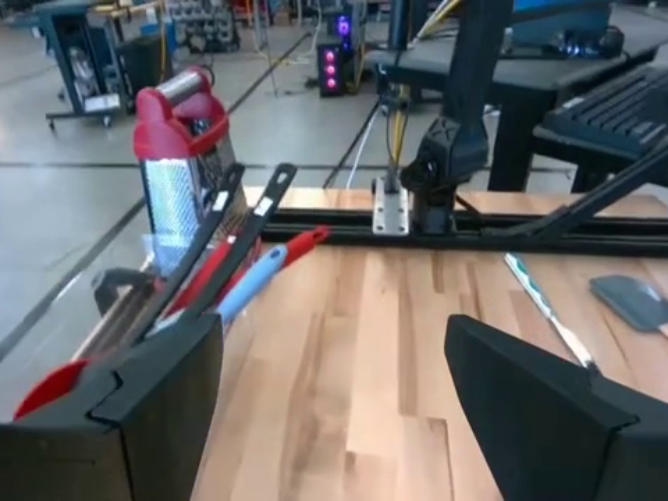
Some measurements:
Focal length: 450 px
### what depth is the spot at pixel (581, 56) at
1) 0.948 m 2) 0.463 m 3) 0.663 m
1)

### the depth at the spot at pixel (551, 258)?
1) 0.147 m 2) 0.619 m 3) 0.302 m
2)

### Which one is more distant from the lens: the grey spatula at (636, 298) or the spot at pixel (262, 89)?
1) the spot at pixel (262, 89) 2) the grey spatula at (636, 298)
1)

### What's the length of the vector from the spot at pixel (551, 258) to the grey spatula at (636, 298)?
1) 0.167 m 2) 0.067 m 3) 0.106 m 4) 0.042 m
3)

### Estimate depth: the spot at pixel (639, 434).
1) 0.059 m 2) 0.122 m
1)

